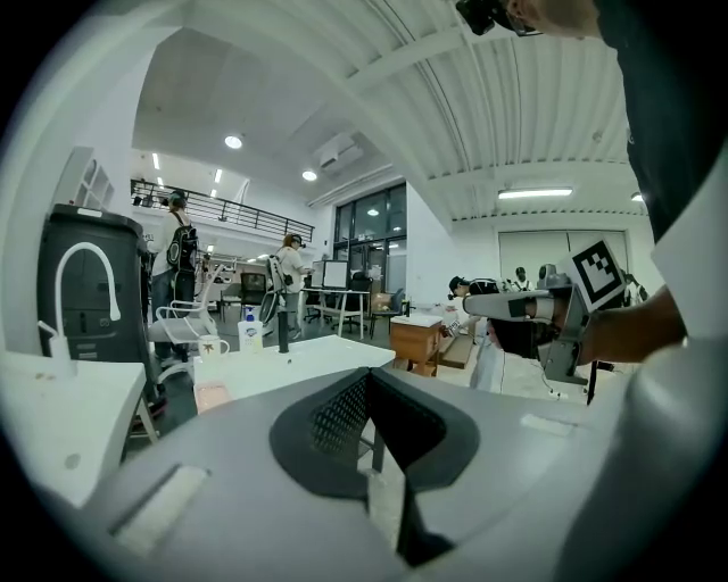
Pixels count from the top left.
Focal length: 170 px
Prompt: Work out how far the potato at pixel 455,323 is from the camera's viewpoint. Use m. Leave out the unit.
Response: Can't see any potato.

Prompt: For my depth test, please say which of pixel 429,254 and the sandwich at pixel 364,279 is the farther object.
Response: Sandwich not visible.

